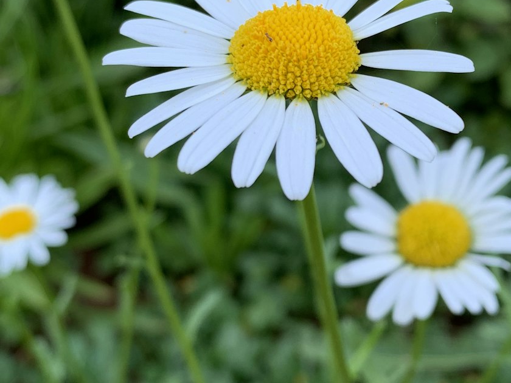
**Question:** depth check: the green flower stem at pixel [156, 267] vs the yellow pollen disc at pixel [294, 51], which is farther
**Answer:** Probably the green flower stem.

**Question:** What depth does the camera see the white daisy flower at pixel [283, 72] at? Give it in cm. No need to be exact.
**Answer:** 16 cm, roughly.

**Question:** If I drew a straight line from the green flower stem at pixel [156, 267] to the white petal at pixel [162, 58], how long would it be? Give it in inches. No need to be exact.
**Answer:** About 3 in apart.

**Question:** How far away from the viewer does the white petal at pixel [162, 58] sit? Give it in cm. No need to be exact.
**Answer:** Estimated at 16 cm.

